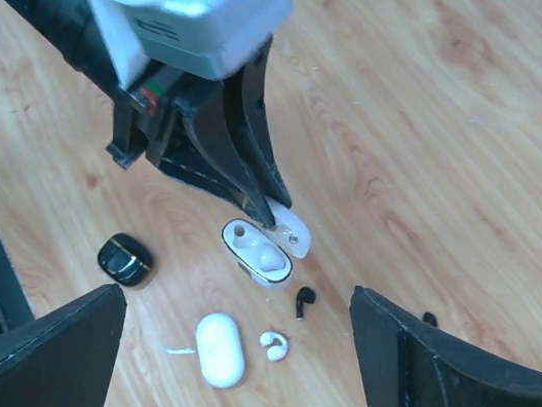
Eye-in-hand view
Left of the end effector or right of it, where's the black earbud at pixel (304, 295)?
right
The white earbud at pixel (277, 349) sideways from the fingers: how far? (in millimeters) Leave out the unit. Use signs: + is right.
28
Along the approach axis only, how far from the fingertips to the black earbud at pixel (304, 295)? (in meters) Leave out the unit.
0.153
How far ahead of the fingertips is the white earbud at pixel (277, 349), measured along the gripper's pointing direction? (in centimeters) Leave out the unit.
10.5
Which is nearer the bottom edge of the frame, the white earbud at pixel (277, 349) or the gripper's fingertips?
the white earbud at pixel (277, 349)
